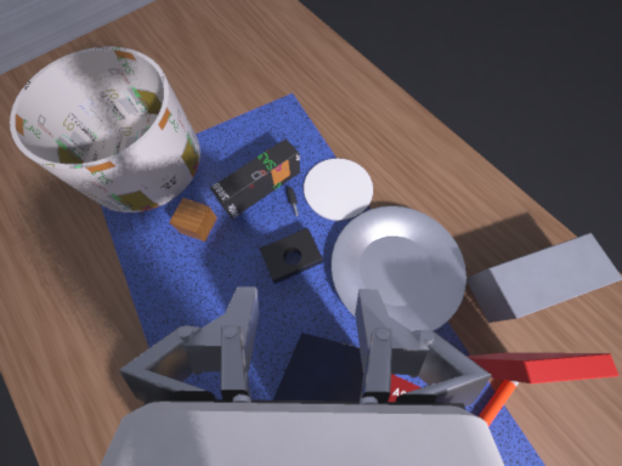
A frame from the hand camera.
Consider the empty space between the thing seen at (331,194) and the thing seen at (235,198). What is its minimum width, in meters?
Around 0.011 meters
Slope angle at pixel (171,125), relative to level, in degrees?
Around 90°
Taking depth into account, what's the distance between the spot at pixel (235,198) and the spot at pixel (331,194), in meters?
Around 0.121 meters
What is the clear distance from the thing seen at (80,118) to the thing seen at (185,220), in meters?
Around 0.030 meters
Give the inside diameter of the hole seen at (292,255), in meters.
Around 0.021 meters
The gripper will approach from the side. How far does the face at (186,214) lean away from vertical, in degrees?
Around 90°
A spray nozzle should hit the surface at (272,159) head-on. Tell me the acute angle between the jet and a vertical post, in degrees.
Around 1°
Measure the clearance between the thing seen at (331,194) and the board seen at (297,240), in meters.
Around 0.028 meters
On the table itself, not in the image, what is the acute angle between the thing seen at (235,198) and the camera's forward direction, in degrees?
Around 52°
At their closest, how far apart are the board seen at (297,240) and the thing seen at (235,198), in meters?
Around 0.059 meters
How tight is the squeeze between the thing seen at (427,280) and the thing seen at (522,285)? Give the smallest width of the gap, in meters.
Around 0.007 meters
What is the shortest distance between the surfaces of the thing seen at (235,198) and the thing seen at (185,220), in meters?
Around 0.013 meters
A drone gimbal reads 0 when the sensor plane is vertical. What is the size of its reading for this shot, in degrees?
Around 69°
